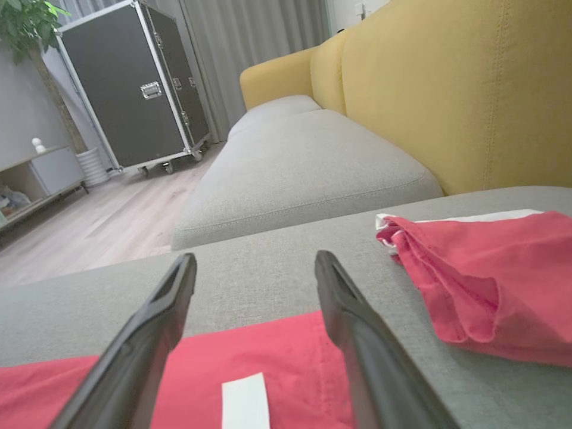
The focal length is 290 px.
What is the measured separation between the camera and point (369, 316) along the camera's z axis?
0.258 ft

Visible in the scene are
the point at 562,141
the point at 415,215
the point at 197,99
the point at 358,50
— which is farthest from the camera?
the point at 197,99

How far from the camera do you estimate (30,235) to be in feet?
6.386

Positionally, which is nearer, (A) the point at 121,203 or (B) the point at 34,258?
(B) the point at 34,258

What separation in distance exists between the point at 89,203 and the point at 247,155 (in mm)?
2180

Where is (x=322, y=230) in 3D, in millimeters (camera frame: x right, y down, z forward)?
(45, 21, 384)

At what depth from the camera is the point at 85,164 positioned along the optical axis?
2851 millimetres

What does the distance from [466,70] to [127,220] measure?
180.3 cm

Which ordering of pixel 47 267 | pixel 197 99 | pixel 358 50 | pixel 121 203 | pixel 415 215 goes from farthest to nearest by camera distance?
pixel 197 99 > pixel 121 203 > pixel 47 267 > pixel 358 50 > pixel 415 215

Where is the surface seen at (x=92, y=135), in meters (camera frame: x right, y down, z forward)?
(-2.246, -0.929, 3.250)

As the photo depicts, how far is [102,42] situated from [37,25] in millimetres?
857

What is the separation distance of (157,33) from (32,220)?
6.241 feet

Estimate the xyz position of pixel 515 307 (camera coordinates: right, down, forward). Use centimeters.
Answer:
(11.8, 4.8, 15.8)

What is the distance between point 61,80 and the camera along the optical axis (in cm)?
296.9

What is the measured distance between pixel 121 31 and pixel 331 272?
2785 mm

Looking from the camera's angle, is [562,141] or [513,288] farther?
[562,141]

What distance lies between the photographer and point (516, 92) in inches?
18.26

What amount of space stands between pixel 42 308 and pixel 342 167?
574mm

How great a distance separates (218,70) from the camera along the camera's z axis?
10.836 feet

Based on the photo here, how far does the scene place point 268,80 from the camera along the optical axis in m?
2.584

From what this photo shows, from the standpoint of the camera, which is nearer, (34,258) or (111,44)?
(34,258)

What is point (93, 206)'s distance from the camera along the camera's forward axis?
7.348 ft

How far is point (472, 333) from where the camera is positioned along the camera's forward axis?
16.9 cm
